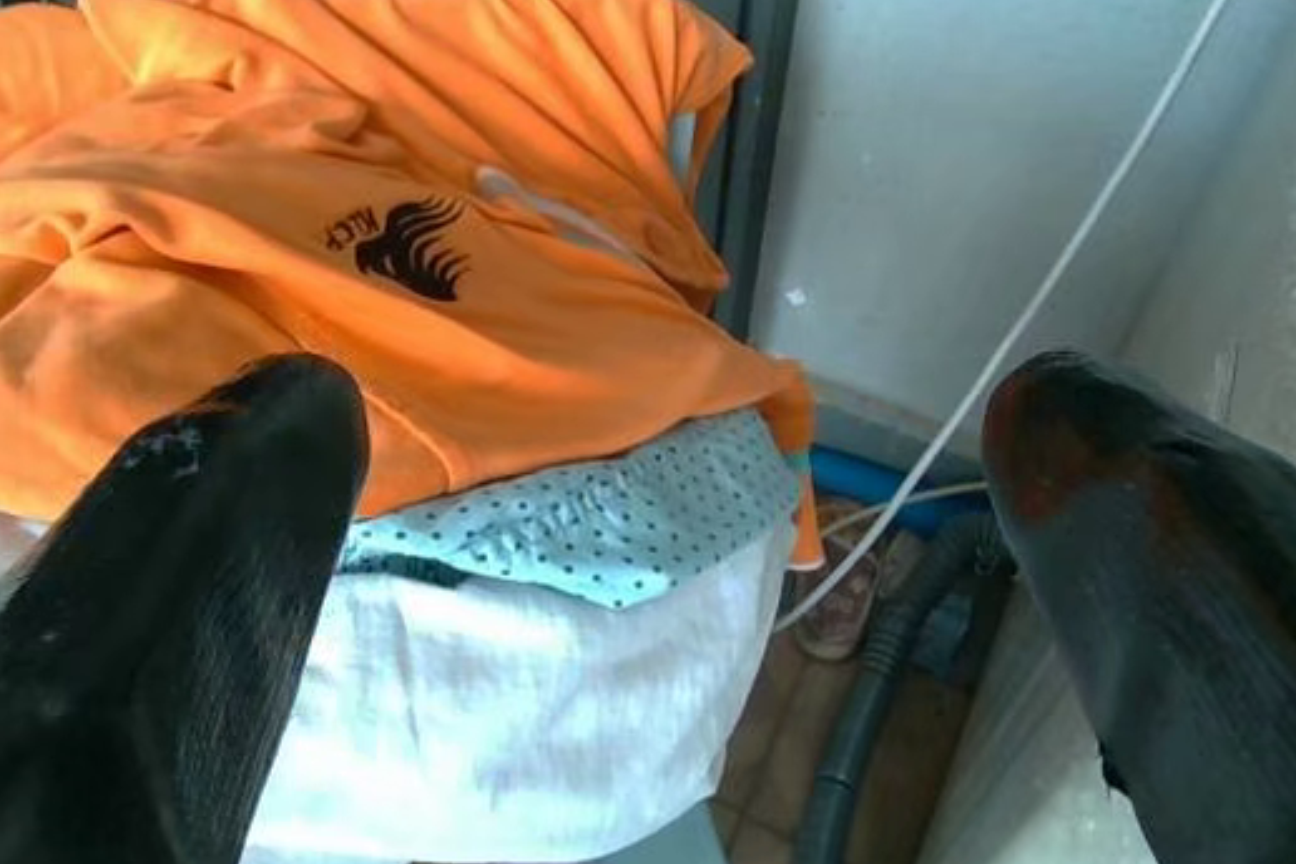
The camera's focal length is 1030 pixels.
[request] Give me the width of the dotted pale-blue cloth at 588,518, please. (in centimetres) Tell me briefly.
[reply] The true width of the dotted pale-blue cloth at 588,518 is 3.1 cm.
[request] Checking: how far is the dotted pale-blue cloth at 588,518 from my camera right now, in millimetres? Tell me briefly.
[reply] The estimated depth of the dotted pale-blue cloth at 588,518 from the camera is 224 mm.
